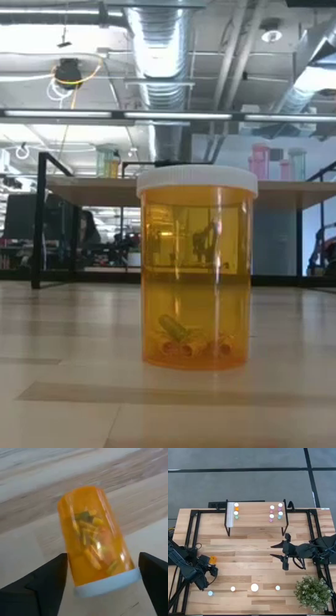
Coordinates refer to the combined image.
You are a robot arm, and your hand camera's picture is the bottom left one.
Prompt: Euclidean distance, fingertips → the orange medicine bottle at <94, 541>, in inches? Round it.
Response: 1

